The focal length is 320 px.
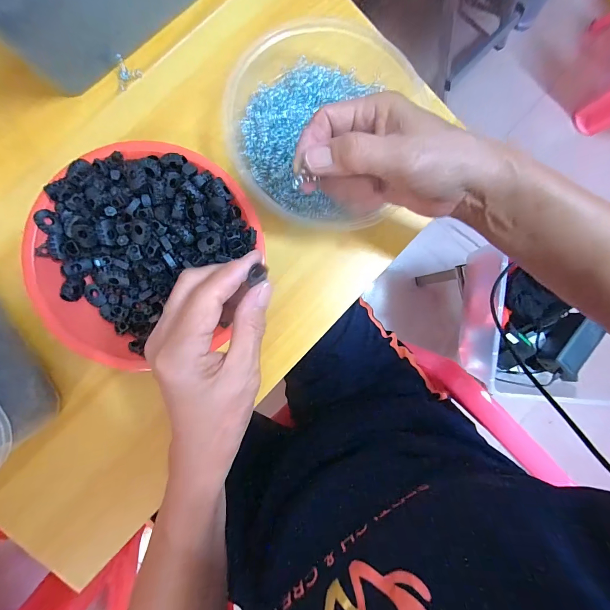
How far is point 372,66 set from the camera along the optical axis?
1.068ft

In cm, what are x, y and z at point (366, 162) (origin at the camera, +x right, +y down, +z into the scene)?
(3.7, -8.6, 19.1)

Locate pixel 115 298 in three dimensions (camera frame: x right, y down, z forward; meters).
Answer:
(-0.172, -0.006, 0.287)

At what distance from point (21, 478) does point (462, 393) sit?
47.6 cm

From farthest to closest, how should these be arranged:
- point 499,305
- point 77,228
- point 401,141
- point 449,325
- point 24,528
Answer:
point 449,325
point 499,305
point 24,528
point 77,228
point 401,141

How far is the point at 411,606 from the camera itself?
0.177 m

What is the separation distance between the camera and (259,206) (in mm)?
308

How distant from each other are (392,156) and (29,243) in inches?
11.65

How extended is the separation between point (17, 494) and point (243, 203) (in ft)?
1.115

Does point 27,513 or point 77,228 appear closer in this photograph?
point 77,228

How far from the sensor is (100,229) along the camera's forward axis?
0.264m

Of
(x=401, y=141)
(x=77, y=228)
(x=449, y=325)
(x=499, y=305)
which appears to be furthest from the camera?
(x=449, y=325)

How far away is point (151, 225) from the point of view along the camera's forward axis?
26.8 cm

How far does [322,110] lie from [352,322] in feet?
0.920

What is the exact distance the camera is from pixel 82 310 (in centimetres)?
28.2

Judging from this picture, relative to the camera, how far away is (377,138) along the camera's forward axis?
0.615 ft

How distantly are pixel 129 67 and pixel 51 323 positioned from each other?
0.801 feet

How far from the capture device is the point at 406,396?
39.9 centimetres

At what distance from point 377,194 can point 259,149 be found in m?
0.133

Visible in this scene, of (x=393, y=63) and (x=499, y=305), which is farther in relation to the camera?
(x=499, y=305)

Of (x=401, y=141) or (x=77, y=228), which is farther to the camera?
(x=77, y=228)

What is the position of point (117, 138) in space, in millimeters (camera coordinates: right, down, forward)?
(-176, -156, 298)

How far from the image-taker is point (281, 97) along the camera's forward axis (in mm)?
294
